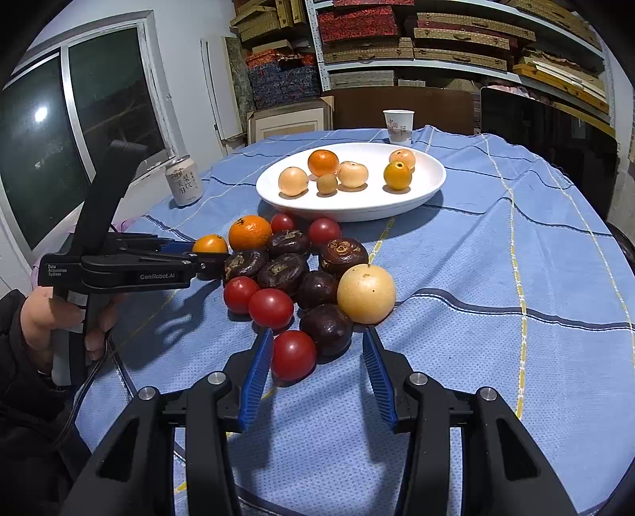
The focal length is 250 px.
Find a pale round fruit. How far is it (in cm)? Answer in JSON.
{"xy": [367, 294], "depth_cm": 15.2}
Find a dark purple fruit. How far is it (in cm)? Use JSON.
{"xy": [327, 325], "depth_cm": 14.0}
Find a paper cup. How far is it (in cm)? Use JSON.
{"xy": [397, 119], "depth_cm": 45.0}
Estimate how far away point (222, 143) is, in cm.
143.1
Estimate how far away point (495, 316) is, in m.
0.145
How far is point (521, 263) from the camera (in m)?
0.177
